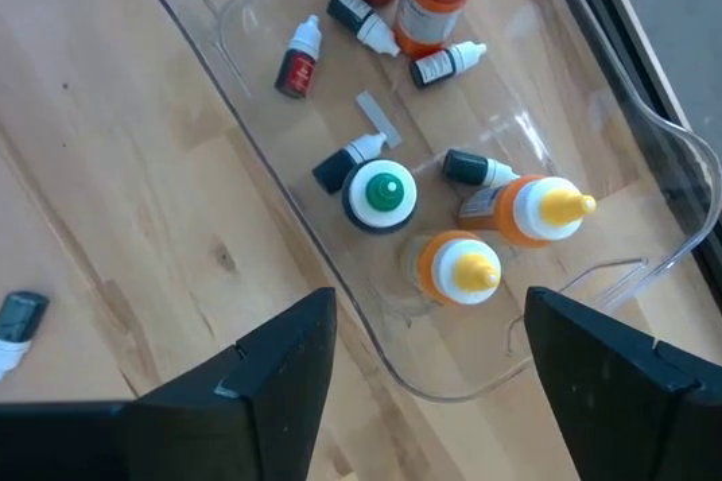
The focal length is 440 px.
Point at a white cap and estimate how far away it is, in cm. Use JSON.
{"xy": [376, 35], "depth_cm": 26.4}
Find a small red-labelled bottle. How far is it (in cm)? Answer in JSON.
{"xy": [303, 47], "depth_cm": 25.2}
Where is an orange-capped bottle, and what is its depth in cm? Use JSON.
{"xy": [433, 20], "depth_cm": 22.9}
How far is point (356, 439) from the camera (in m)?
0.274
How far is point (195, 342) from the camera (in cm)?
26.1
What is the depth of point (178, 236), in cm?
26.0
